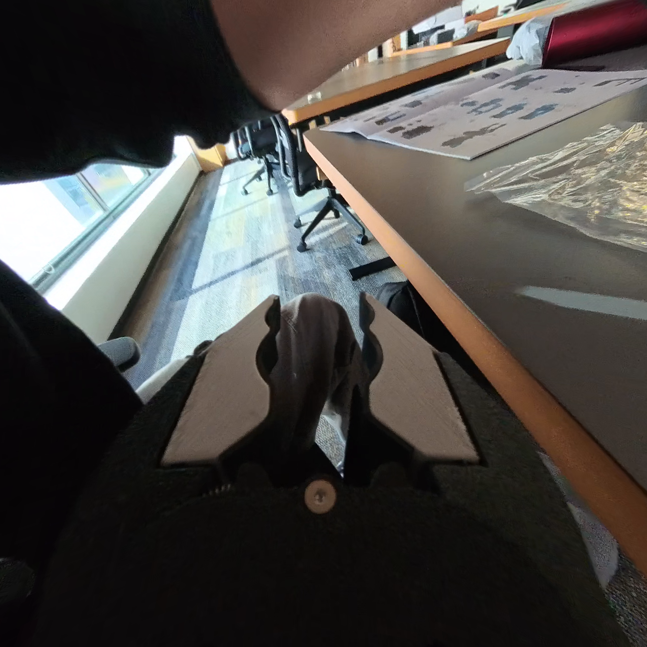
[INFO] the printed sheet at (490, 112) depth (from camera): 14 inches.
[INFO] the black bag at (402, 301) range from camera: 25 inches.
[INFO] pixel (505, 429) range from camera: 3 inches.
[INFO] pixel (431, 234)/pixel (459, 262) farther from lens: Pixel (431, 234).
